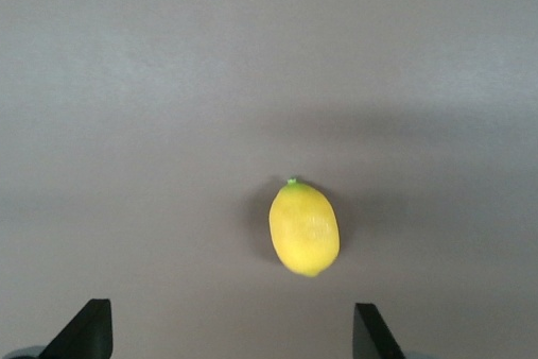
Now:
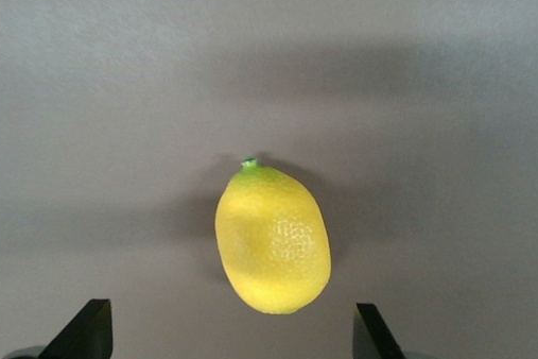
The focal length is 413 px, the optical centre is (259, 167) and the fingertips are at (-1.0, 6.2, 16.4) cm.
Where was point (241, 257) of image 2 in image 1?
[286, 234]
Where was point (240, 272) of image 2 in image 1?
[284, 244]
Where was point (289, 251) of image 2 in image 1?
[315, 232]
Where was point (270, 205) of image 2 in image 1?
[305, 205]
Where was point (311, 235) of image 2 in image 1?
[328, 224]
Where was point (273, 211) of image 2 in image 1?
[306, 208]
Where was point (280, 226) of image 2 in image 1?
[310, 217]
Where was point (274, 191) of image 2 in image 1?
[307, 197]
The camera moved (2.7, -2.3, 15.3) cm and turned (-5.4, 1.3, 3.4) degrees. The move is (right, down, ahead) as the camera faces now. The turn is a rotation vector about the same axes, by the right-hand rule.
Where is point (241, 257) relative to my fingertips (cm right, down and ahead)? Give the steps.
Same point in image 1: (286, 234)
Lens distortion: small
With the camera's turn undone = (286, 234) rotated by (5.4, -1.3, -3.4) degrees = (279, 193)
Parallax in y = 193 - 257 = -64 px
Pixels from centre = 193 - 167 = 26 px
Depth = (focal length × move down - pixels from centre × move ahead) / parallax = (413 × (-2.3) - 26 × 15.3) / (-64) = (-949.9 - 397.8) / (-64) = -1347.7 / (-64) = 21.1 cm
Right of the camera = (x - centre x) × depth / focal length = (241 - 259) × 21.1 / 413 = -0.9 cm
Down from the camera = (y - centre y) × depth / focal length = (257 - 167) × 21.1 / 413 = 4.6 cm
From the fingertips = (right, down, depth) - fingertips = (-0.9, 4.6, 21.1) - (-1.0, 6.2, 16.4) = (0.1, -1.6, 4.7) cm
Between the fingers? no
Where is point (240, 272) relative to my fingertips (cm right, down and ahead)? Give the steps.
Same point in image 1: (284, 244)
Lens distortion: small
With the camera's turn undone = (284, 244) rotated by (5.4, -1.3, -3.4) degrees = (278, 203)
Parallax in y = 203 - 272 = -69 px
Pixels from centre = 203 - 167 = 36 px
Depth = (focal length × move down - pixels from centre × move ahead) / parallax = (413 × (-2.3) - 36 × 15.3) / (-69) = (-949.9 - 550.8) / (-69) = -1500.7 / (-69) = 21.7 cm
Right of the camera = (x - centre x) × depth / focal length = (240 - 259) × 21.7 / 413 = -1.0 cm
Down from the camera = (y - centre y) × depth / focal length = (272 - 167) × 21.7 / 413 = 5.5 cm
From the fingertips = (right, down, depth) - fingertips = (-1.0, 5.5, 21.7) - (-1.0, 6.2, 16.4) = (0.0, -0.7, 5.3) cm
Between the fingers? no
